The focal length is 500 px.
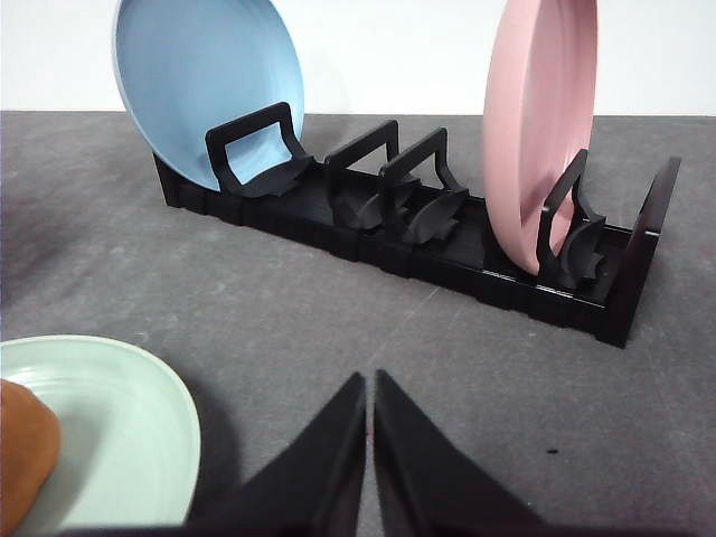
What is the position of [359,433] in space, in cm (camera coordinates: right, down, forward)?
(-0.2, 3.2, 9.8)

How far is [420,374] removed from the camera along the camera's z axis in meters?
0.288

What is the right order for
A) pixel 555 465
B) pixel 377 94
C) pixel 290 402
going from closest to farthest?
pixel 555 465
pixel 290 402
pixel 377 94

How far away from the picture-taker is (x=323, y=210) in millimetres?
450

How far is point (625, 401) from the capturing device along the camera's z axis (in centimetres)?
27.0

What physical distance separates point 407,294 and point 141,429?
0.599ft

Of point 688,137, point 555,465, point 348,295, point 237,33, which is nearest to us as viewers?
point 555,465

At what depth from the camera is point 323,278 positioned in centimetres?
37.2

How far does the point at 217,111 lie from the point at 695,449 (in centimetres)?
43.6

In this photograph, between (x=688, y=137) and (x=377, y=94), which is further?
(x=377, y=94)

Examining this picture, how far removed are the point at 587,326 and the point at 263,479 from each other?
27.8cm

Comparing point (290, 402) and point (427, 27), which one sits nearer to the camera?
point (290, 402)

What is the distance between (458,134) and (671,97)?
0.281 metres

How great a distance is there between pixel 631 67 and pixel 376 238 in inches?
18.66

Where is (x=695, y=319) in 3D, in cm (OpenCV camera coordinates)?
(20.9, 3.3, 32.4)

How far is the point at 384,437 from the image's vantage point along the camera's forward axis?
0.096 metres

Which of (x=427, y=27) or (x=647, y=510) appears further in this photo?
(x=427, y=27)

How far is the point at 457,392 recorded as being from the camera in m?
0.277

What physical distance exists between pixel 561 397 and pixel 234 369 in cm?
18.3

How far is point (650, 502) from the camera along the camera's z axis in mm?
222

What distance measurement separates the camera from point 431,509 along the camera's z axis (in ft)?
0.229

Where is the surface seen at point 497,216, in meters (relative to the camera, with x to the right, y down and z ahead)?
(0.072, -0.028, 0.281)

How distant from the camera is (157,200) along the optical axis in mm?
487
